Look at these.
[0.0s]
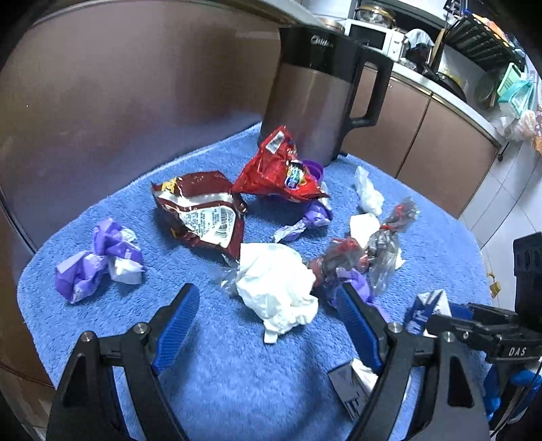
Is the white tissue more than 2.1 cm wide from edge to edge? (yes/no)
Yes
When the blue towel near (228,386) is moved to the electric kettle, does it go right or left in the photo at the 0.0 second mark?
Right
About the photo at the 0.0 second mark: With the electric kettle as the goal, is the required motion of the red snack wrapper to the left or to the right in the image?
Right
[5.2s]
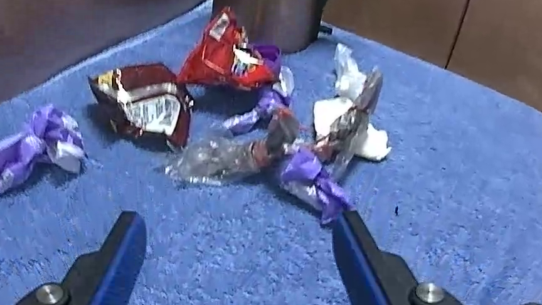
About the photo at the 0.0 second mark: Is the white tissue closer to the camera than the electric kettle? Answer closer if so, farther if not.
Closer
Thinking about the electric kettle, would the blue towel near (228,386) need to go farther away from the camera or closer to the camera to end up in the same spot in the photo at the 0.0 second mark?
Farther
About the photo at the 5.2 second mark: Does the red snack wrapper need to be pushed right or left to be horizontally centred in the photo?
Right
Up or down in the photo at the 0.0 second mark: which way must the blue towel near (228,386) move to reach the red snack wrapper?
Up
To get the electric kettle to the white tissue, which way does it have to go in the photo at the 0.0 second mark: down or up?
Down
